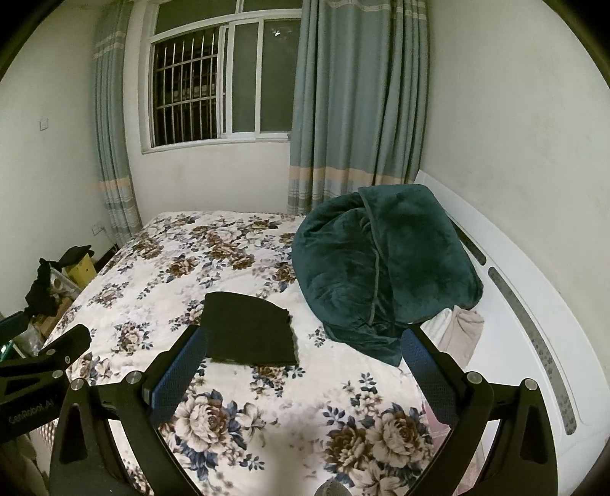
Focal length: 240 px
Tell me how much more distant point [234, 89] is than point [233, 277].
Answer:
32.7cm more distance.
Tell me how much more distant point [361, 169] is than point [324, 83].
Answer:
30.9cm more distance.
Tell me how much more distant point [135, 254] is than point [292, 333].
Answer:
30.0cm more distance.
How far off is point [338, 202] from whoever took this picture?
Answer:
That's 103.6cm.
How far is point [233, 277] to point [338, 202]?
Answer:
My estimate is 57.8cm.
